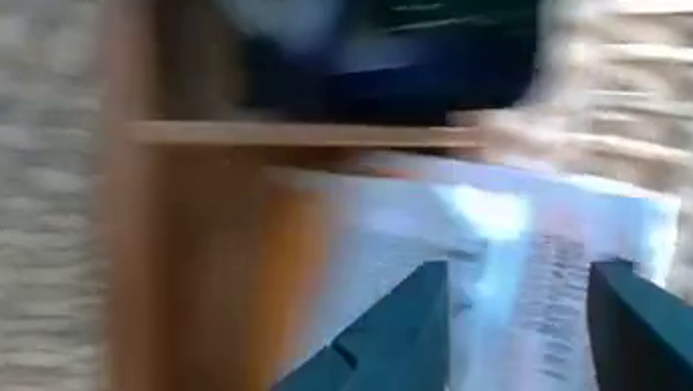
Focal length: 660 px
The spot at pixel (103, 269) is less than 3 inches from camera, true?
No.
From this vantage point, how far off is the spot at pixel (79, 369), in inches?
I'd estimate 7.1 inches.
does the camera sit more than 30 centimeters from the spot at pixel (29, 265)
No.
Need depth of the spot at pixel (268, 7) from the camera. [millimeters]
Around 131 millimeters.
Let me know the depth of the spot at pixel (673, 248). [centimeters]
Approximately 19.9 centimeters.
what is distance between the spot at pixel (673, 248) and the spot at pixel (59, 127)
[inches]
7.1 inches or so.
